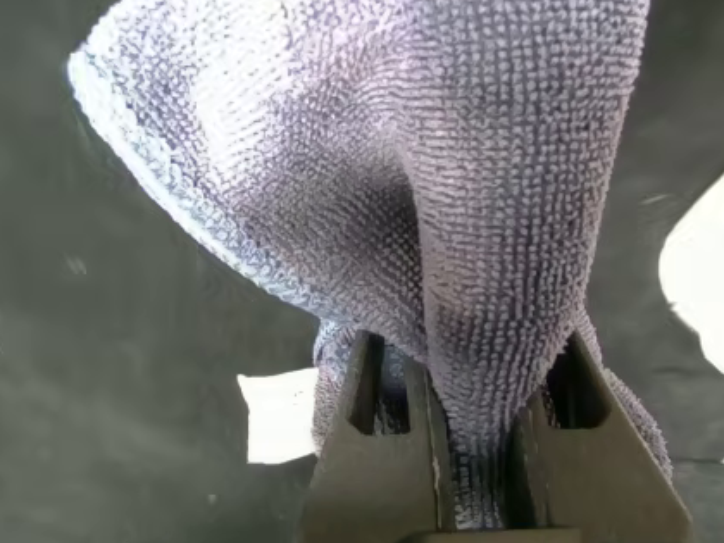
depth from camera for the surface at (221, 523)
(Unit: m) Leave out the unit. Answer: 0.275
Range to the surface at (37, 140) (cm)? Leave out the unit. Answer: 19.1
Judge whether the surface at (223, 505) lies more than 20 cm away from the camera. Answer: Yes.
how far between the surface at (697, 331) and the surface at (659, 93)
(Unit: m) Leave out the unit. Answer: 0.106
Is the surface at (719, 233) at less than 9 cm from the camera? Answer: No.
